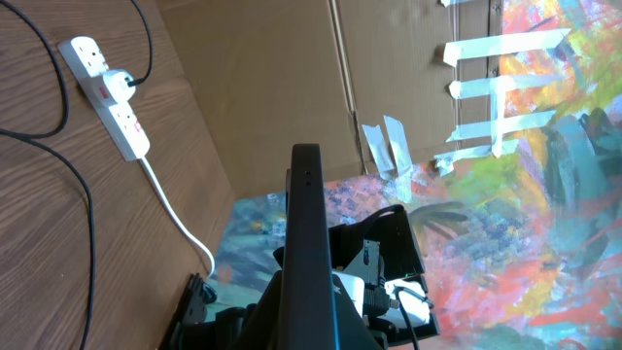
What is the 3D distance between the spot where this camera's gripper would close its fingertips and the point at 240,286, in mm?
1294

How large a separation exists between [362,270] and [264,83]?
794 millimetres

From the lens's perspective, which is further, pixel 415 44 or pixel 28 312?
pixel 415 44

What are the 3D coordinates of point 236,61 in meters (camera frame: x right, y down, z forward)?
(-0.207, -0.314, 0.869)

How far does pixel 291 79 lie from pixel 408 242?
2.377 feet

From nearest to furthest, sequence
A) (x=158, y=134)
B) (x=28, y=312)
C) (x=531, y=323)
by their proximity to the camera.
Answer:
(x=28, y=312), (x=158, y=134), (x=531, y=323)

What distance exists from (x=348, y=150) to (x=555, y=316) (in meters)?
1.251

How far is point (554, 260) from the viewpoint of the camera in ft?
4.047

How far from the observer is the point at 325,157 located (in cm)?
100.5

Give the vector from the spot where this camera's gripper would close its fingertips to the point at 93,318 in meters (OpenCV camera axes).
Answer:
(-0.297, 0.162, 0.332)

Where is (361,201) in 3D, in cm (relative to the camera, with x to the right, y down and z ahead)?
(17.0, 9.0, 109.6)

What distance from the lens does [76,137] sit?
46.2cm

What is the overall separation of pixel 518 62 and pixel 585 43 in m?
0.180

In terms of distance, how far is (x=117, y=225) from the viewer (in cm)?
50.5

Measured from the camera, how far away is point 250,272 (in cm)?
125.4

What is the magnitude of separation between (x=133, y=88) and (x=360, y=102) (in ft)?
1.957

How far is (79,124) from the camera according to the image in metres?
0.472

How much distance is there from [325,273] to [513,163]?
1.165 meters

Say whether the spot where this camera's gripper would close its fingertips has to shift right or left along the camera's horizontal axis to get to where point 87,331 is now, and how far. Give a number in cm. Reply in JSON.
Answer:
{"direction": "left", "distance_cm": 29.6}

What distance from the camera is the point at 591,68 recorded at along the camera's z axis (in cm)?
89.2

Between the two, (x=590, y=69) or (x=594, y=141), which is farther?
(x=594, y=141)

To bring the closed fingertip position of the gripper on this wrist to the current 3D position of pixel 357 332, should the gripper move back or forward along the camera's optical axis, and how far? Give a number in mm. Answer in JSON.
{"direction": "back", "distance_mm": 35}

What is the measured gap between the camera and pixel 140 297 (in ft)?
1.713

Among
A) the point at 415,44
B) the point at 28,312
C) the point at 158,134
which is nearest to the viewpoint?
the point at 28,312

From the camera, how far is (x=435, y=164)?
1.031 m

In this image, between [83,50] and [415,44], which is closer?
[83,50]

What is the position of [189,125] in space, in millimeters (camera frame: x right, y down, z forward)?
(-324, -131, 831)
